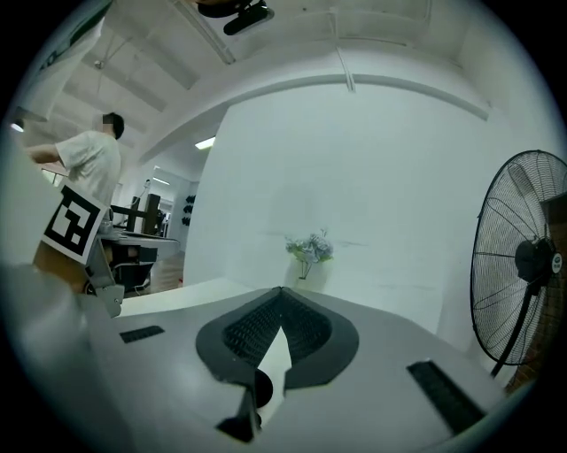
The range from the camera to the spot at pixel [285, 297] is 9.7 centimeters.
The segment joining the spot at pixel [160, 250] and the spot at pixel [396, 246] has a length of 68.5 centimeters.
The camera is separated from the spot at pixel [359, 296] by 44.6 centimeters.
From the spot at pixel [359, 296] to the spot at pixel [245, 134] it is 111.5 centimeters.
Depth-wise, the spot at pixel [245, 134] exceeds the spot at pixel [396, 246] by 37.0 centimeters.
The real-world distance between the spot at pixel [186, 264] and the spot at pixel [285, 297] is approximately 101.1 centimeters.
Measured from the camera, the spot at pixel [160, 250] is 14.5 centimeters away.
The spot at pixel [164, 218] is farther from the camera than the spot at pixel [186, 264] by 289.2 centimeters.
